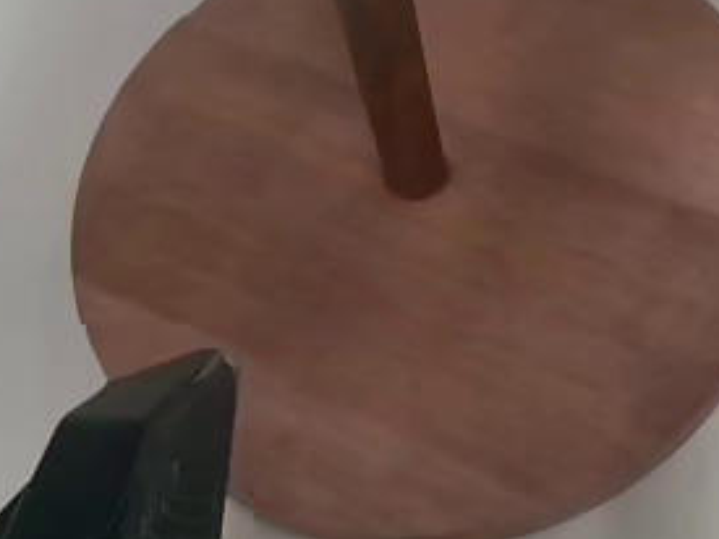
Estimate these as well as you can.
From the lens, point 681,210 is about 18.6 cm away.
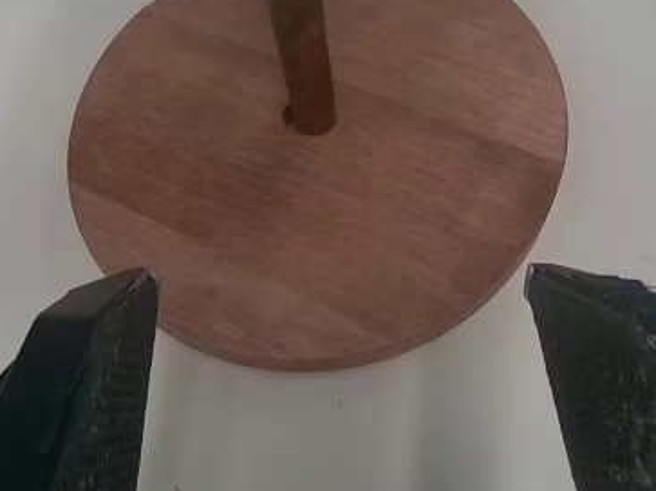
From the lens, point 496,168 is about 18.7 cm away.
